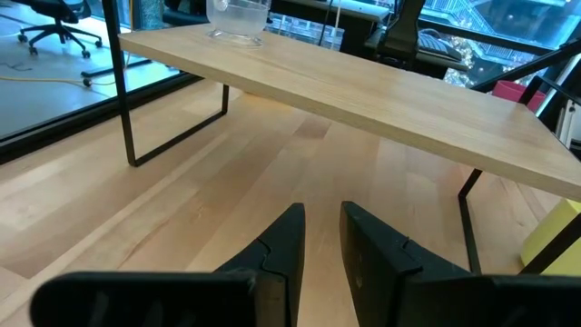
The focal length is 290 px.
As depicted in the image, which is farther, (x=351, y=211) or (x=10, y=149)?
(x=10, y=149)

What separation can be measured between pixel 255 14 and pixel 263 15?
1.3 centimetres

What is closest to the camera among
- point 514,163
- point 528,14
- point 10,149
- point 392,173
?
point 514,163

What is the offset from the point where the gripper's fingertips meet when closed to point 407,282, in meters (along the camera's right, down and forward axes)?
(0.011, 0.003, -0.055)

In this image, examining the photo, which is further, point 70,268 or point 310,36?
point 310,36

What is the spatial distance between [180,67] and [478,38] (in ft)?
10.03

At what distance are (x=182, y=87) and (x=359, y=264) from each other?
56.1cm

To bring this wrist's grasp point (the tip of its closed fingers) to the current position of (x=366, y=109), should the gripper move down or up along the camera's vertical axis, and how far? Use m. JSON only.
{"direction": "up", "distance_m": 0.063}

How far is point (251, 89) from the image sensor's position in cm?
23.6

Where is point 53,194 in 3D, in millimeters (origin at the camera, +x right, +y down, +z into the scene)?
(-234, 27, 283)

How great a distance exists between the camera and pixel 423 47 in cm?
102.6

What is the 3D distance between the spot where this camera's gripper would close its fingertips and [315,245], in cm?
19.3

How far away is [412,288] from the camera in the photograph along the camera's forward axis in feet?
0.17

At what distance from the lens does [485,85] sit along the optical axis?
63.5cm

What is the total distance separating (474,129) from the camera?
0.24 metres

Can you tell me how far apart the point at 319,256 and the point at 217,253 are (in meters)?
0.10

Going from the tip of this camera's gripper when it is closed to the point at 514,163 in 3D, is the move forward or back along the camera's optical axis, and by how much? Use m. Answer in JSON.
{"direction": "forward", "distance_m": 0.087}

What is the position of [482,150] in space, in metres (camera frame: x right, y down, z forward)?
(0.133, -0.012, 0.204)

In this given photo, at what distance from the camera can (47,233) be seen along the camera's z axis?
247mm

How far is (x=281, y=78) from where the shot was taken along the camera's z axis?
250mm

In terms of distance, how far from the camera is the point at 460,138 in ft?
0.70

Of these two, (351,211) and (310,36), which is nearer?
(351,211)

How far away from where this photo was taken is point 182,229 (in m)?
0.28

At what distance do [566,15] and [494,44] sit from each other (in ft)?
1.59

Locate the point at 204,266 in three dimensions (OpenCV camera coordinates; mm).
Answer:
(-75, 84, 249)

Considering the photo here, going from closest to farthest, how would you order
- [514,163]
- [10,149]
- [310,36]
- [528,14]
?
[514,163], [10,149], [310,36], [528,14]

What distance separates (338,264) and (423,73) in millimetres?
948
